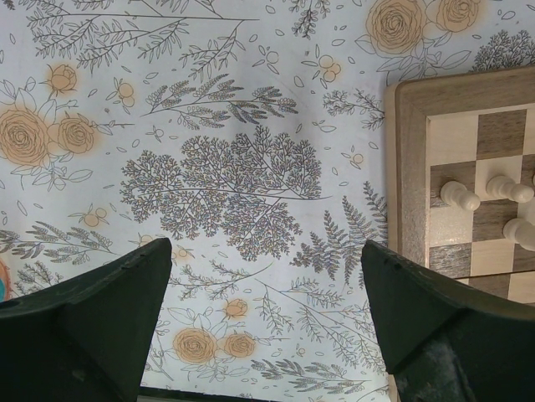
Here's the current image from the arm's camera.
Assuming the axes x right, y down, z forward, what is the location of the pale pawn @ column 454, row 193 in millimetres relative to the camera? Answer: (122, -7, 213)
